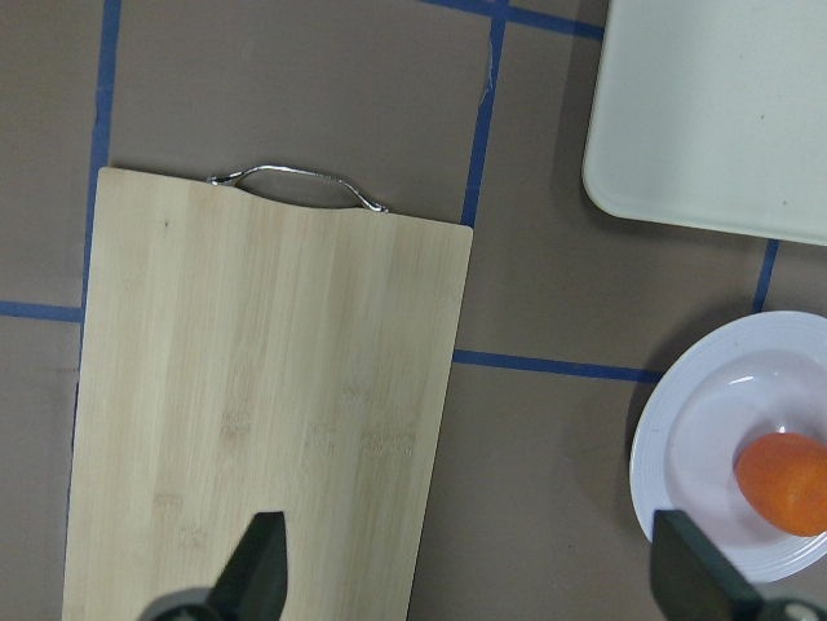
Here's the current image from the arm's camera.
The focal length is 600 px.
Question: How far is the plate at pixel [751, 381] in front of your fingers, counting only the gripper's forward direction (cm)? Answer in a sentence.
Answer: In the pointing direction, the distance still to close between the jaws and the plate at pixel [751, 381] is 30.1 cm.

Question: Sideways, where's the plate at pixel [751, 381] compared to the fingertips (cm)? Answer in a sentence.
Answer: In the left-right direction, the plate at pixel [751, 381] is displaced from the claw by 24.7 cm right.

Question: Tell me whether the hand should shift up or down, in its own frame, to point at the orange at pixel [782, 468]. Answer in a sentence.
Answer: For pointing at the orange at pixel [782, 468], the required vertical shift in gripper coordinates is down.

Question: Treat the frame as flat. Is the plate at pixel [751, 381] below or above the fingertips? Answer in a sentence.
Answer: The plate at pixel [751, 381] appears above the fingertips in the frame.

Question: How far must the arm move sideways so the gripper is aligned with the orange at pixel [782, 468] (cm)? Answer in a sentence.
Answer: The sideways correction needed to align the end effector with the orange at pixel [782, 468] is 25.7 cm right.

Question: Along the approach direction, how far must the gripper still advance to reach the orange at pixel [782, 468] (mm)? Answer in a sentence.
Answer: The forward offset of the orange at pixel [782, 468] from the gripper's fingertips along the gripper's pointing direction is 271 mm.

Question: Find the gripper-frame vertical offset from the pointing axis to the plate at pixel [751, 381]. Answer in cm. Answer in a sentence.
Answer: In the gripper's own frame, the vertical correction needed to align with the plate at pixel [751, 381] is 2.8 cm down.

